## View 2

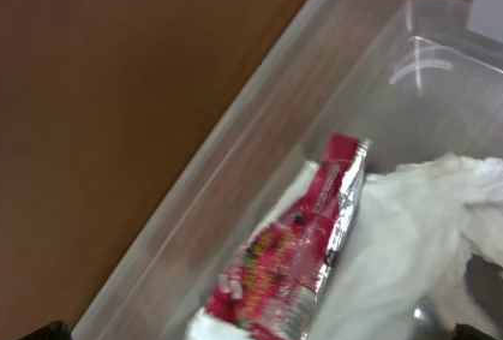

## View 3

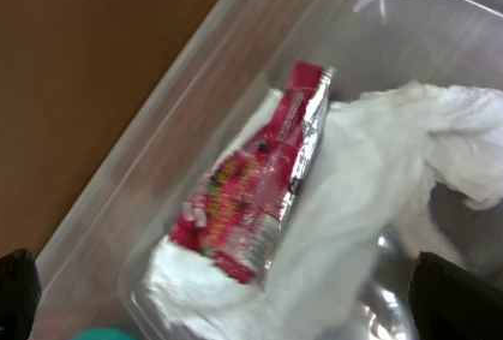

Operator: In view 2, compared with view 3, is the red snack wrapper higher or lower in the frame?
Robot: lower
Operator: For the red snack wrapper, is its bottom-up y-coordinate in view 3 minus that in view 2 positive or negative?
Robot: positive
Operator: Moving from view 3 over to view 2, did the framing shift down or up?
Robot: up
